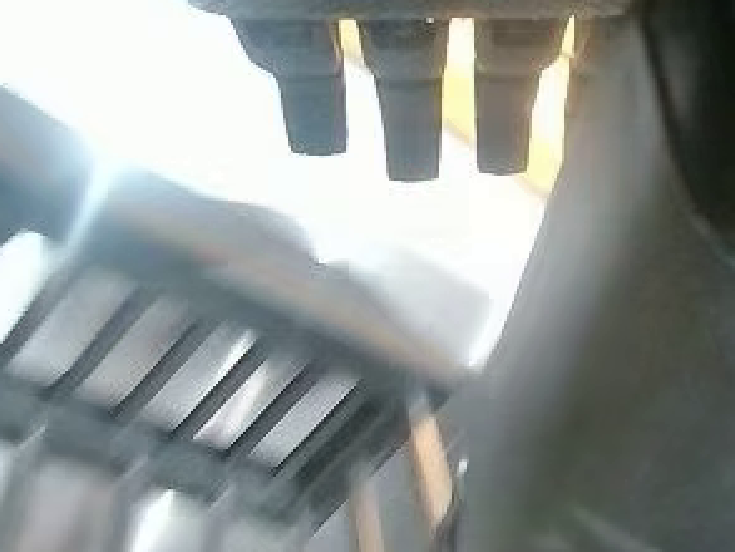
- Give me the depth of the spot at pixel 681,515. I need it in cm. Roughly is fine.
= 6
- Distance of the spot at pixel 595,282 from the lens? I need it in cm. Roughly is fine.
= 6
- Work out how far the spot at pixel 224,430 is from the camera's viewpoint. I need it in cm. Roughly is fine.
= 28
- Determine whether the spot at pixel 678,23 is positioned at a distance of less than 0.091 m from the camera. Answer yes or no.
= yes
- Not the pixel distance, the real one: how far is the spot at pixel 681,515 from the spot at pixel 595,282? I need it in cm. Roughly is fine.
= 2
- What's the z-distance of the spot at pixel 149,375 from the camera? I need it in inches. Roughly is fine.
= 10
